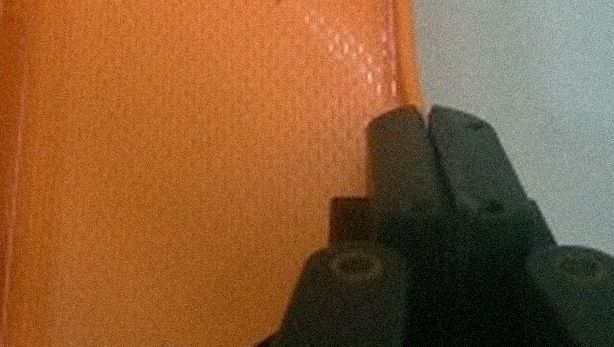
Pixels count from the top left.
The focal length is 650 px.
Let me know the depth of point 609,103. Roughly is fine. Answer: about 134 mm
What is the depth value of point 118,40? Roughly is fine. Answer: about 139 mm
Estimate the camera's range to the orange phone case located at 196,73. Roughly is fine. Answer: about 134 mm
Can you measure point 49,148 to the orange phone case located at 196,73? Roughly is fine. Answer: about 32 mm
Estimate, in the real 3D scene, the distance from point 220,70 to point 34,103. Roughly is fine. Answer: about 38 mm
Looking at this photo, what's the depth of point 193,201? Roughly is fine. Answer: about 127 mm
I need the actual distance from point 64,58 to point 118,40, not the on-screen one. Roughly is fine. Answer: about 12 mm
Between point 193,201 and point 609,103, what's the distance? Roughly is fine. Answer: about 89 mm
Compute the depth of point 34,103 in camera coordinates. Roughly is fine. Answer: about 136 mm
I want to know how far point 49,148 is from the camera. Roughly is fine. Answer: about 134 mm
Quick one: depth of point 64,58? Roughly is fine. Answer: about 139 mm
